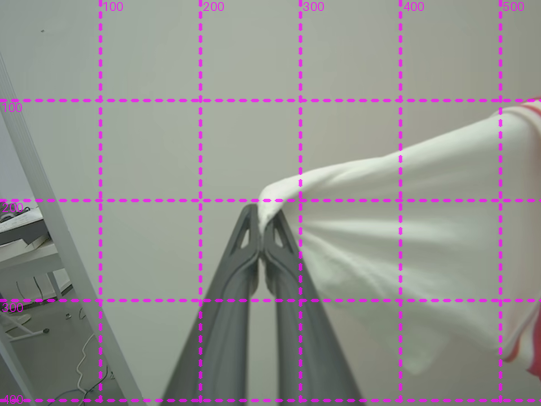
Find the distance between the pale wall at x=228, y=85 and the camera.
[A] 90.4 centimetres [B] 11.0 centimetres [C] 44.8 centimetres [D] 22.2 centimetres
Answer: [D] 22.2 centimetres
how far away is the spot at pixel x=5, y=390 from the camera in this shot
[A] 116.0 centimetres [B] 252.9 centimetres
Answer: [A] 116.0 centimetres
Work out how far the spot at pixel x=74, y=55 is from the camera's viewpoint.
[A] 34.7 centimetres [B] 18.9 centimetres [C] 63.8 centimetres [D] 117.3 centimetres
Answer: [B] 18.9 centimetres
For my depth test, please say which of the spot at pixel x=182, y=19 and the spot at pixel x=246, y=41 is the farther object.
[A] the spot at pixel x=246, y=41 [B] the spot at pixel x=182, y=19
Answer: [A] the spot at pixel x=246, y=41
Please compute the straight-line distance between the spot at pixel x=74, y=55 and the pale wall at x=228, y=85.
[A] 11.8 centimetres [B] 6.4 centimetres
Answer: [A] 11.8 centimetres
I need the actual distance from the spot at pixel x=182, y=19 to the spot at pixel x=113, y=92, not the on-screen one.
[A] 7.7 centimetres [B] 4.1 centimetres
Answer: [A] 7.7 centimetres
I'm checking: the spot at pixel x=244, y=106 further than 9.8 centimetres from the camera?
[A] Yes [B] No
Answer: [A] Yes
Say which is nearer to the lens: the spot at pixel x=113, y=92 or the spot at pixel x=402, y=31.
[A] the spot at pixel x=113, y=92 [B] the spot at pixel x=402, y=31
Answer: [A] the spot at pixel x=113, y=92
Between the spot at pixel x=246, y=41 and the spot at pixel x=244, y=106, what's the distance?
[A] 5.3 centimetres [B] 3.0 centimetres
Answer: [A] 5.3 centimetres
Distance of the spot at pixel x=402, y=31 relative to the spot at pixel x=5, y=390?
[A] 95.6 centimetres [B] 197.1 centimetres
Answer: [B] 197.1 centimetres
